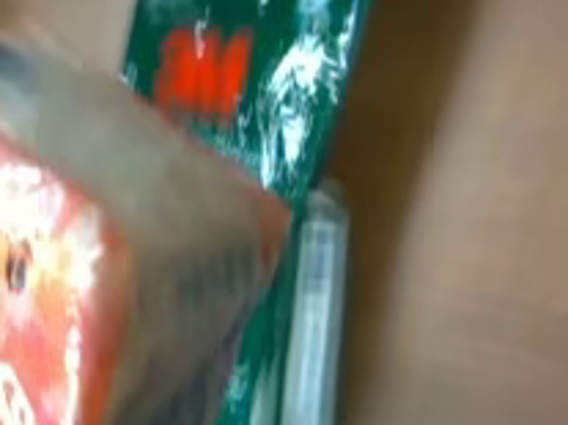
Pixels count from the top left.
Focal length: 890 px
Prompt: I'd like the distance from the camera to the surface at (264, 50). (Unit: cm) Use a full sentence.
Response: In this image, the depth of the surface at (264, 50) is roughly 35.2 cm.

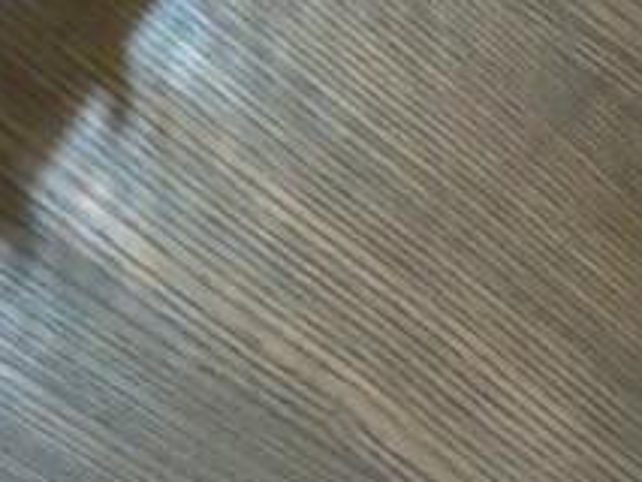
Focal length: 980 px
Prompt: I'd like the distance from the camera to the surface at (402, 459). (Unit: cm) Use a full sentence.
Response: In this image, the depth of the surface at (402, 459) is roughly 22.6 cm.

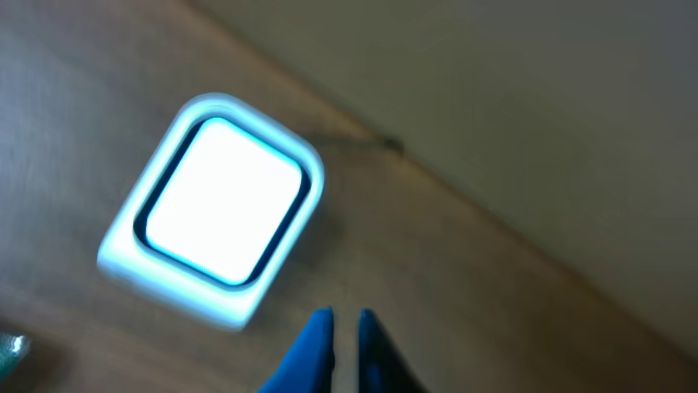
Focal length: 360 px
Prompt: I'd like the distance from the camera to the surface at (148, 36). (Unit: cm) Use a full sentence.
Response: In this image, the depth of the surface at (148, 36) is roughly 27.2 cm.

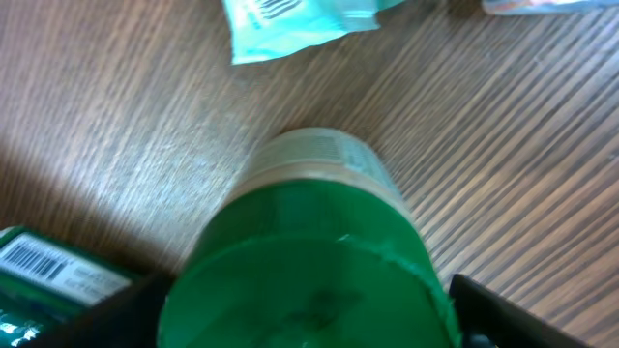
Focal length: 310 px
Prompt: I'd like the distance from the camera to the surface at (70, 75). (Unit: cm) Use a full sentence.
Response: In this image, the depth of the surface at (70, 75) is roughly 13.2 cm.

